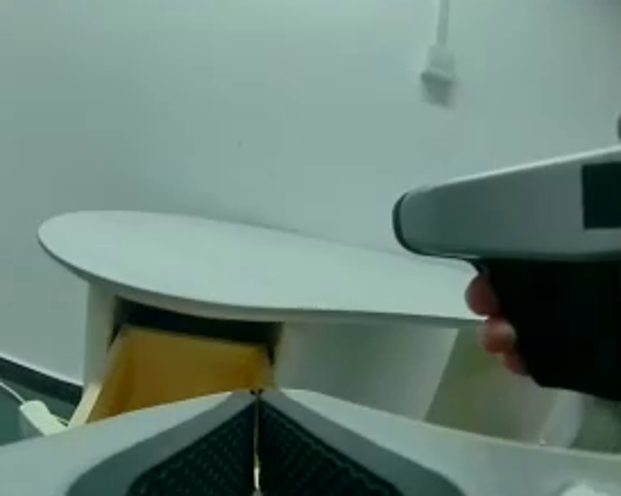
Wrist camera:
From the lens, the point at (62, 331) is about 0.94 metres away.
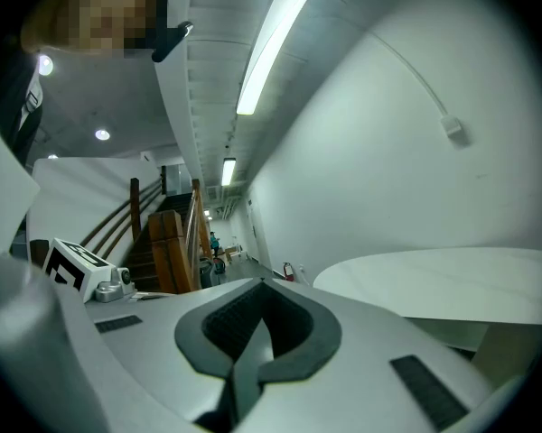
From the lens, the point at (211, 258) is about 2.51 metres away.
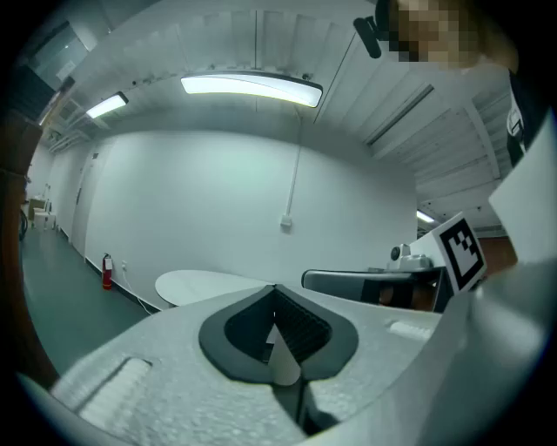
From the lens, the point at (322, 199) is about 1.26 metres away.
